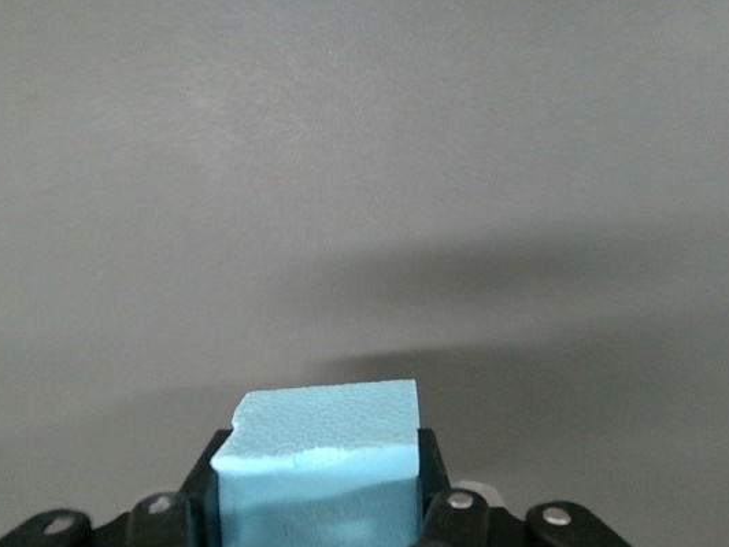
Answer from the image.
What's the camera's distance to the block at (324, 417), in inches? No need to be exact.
6 inches.
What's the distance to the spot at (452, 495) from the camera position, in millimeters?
117 millimeters.
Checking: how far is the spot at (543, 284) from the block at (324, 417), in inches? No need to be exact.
6 inches.
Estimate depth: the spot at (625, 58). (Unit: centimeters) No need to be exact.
25 centimeters.
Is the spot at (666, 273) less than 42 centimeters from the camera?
Yes.
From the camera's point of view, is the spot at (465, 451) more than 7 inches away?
Yes.
